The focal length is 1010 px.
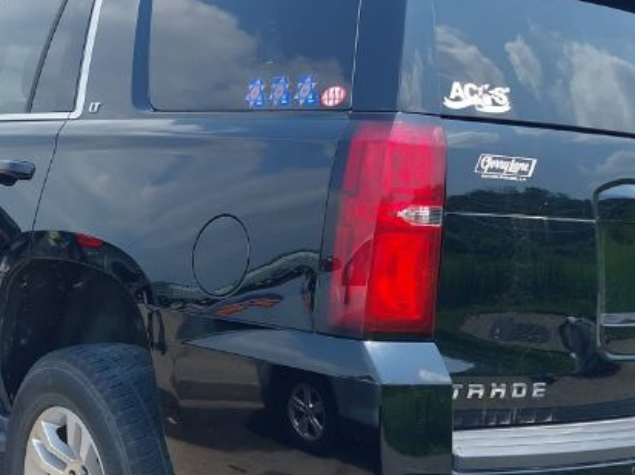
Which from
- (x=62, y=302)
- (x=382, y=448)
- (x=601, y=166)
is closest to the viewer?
(x=382, y=448)

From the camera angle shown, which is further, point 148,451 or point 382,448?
point 148,451

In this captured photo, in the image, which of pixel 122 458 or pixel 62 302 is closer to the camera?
pixel 122 458

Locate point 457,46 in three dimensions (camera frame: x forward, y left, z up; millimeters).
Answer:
(2350, -317, 435)

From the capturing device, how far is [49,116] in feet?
10.5

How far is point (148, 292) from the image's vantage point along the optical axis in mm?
2528

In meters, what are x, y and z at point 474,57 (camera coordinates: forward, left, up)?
(2.37, -0.36, 0.41)

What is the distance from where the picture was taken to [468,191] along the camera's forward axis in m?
2.24

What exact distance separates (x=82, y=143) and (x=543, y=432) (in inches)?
59.5

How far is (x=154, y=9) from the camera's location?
117 inches

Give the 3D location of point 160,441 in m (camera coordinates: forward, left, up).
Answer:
(2.62, 0.41, -0.54)

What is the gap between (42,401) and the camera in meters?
2.90

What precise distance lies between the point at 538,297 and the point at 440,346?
30 centimetres

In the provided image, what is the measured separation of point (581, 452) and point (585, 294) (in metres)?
0.38

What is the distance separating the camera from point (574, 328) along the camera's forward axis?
7.91 feet

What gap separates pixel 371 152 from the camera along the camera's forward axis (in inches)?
85.4

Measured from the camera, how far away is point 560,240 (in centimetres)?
238

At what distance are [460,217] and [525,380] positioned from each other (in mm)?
416

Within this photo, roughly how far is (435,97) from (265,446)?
866mm

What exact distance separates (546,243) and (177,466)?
1041mm

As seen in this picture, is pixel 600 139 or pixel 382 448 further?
pixel 600 139

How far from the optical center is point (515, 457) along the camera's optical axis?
220 centimetres

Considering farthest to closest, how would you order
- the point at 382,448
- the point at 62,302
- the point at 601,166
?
the point at 62,302
the point at 601,166
the point at 382,448
